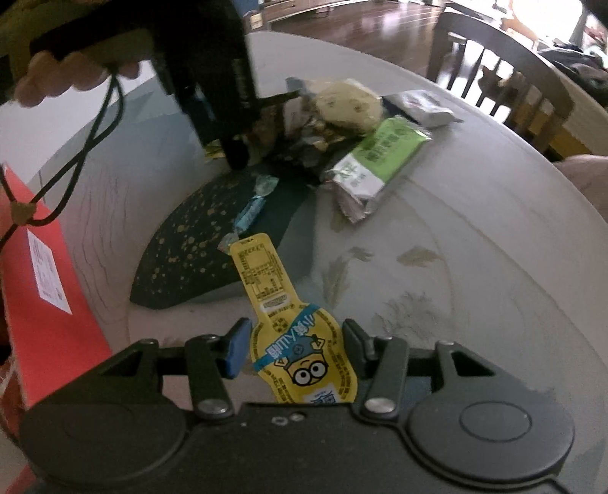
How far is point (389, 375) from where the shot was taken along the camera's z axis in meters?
0.07

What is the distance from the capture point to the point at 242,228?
208mm

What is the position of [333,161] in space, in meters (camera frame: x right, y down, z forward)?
(0.027, -0.076, 0.212)

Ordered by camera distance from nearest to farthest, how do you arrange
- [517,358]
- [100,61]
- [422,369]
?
[422,369] < [100,61] < [517,358]

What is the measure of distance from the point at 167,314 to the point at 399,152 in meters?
0.22

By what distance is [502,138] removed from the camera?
0.25 meters

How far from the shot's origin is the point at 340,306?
18.6 cm

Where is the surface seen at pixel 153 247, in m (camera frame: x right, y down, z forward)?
(-0.120, -0.010, 0.213)

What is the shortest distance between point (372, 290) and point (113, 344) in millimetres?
201

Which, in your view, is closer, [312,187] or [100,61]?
[100,61]

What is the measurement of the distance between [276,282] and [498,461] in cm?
12.9

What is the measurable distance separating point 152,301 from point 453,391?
0.20 metres

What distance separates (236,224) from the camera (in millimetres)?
209

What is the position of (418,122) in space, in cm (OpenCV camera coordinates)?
(11.7, -13.5, 23.9)

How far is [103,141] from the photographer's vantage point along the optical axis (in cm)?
29.1

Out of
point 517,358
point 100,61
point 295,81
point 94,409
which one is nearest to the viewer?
point 94,409

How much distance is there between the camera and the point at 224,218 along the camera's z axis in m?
0.22

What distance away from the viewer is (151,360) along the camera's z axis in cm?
7.4

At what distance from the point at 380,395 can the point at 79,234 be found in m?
0.30

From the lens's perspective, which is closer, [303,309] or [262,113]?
[303,309]

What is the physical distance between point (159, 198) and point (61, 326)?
14.6cm

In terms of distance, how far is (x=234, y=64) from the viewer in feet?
0.42

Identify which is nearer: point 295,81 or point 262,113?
point 262,113
